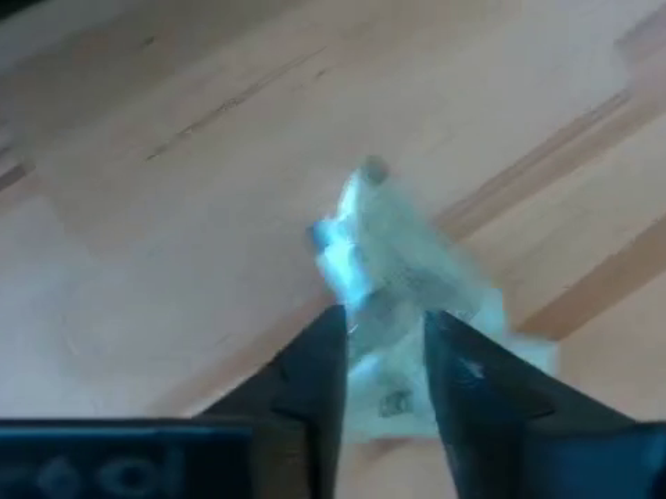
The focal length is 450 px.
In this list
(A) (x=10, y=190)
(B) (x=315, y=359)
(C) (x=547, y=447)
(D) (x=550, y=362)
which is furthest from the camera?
(D) (x=550, y=362)

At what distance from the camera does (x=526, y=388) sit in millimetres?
66

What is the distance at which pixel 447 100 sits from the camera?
0.12 m

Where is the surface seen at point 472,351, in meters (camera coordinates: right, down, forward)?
(0.025, 0.019, 0.081)

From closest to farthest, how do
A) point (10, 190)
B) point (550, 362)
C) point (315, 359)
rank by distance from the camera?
point (315, 359), point (10, 190), point (550, 362)

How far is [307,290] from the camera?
119mm

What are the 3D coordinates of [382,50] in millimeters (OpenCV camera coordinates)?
(13, -50, 113)

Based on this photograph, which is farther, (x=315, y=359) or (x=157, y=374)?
(x=157, y=374)

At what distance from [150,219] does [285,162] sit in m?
0.04

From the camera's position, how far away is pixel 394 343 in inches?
4.61

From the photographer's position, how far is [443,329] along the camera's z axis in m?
0.09

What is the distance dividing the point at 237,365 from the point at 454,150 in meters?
0.08

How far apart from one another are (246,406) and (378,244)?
0.204ft

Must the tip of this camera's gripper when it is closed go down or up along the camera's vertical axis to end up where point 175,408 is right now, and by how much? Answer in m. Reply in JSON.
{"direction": "down", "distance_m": 0.021}

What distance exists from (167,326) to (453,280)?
0.07m

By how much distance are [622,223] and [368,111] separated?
8.5cm

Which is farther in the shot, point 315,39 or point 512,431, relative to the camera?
point 315,39

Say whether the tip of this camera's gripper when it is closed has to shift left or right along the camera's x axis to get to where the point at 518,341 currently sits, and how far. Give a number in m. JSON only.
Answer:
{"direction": "right", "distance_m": 0.040}

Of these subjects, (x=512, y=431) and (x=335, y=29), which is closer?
(x=512, y=431)

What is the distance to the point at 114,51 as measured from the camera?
4.09 inches

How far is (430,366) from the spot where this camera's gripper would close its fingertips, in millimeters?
14

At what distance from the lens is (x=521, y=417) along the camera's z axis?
5.9cm

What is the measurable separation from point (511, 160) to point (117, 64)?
102 mm

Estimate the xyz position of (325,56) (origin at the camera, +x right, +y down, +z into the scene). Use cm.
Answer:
(-0.2, -4.8, 11.1)

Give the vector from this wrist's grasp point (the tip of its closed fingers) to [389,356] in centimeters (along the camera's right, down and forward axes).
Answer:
(0.0, 0.8, 0.8)

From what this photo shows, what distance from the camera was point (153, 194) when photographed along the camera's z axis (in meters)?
0.11

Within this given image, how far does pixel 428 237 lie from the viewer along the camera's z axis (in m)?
0.12
